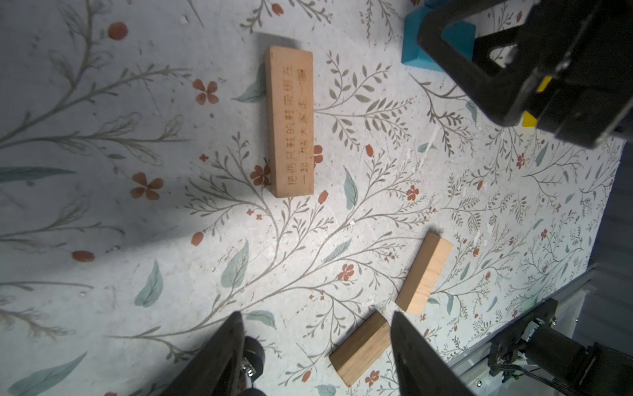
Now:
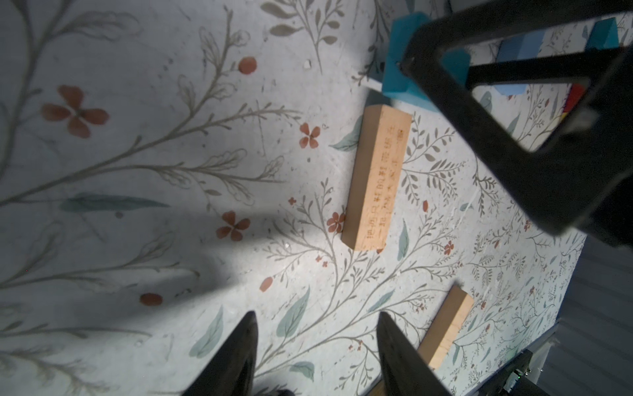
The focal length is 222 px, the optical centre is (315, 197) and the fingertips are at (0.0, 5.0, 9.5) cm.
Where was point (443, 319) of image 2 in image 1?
[419, 266]
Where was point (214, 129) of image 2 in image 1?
[100, 97]
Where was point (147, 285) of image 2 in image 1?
[75, 243]
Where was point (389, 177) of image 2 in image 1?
[299, 121]
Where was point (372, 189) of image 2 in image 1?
[281, 134]
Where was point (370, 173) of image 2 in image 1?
[274, 119]
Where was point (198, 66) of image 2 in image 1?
[66, 39]
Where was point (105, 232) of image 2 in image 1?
[22, 199]
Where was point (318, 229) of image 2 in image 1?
[241, 183]
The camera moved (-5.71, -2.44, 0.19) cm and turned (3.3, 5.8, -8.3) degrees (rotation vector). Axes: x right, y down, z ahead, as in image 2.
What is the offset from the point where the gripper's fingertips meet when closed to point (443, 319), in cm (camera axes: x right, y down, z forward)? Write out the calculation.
Match in image 1: (419, 266)
Lens distortion: small
With the camera's turn undone = (419, 266) rotated by (-3.3, -5.8, 8.3) degrees = (383, 290)
Shift in x = 383 - 443 = -60 px
Pixels from centre = 383 - 315 = 68 px
Depth = (focal length * move right - pixels from centre * move ahead) / shift = (222 * (-5.71) - 68 * 0.19) / (-60) = (-1267.62 - 12.92) / (-60) = -1280.54 / (-60) = 21.3 cm
Right of the camera: about 12.3 cm
Down from the camera: about 11.0 cm
From the fingertips = (right, down, depth) - fingertips = (12.3, 11.0, 21.3) - (0.0, 5.0, 9.5) = (12.3, 6.0, 11.8) cm
Is that point where the fingertips would close? no
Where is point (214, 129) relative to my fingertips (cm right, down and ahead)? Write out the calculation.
Match in image 1: (100, 97)
Lens distortion: small
With the camera's turn undone = (100, 97) rotated by (-3.3, -5.8, 8.3) degrees = (77, 69)
Shift in x = 77 - 214 = -137 px
Pixels from centre = 77 - 315 = -238 px
Depth = (focal length * move right - pixels from centre * move ahead) / shift = (222 * (-5.71) - (-238) * 0.19) / (-137) = (-1267.62 - (-45.22)) / (-137) = -1222.4 / (-137) = 8.9 cm
Right of the camera = (x - centre x) * depth / focal length = (214 - 315) * 8.9 / 222 = -4.0 cm
Down from the camera = (y - centre y) * depth / focal length = (129 - 197) * 8.9 / 222 = -2.7 cm
From the fingertips = (right, down, depth) - fingertips = (-4.0, -2.7, 8.9) - (0.0, 5.0, 9.5) = (-4.0, -7.7, -0.6) cm
Is that point where the fingertips would close? no
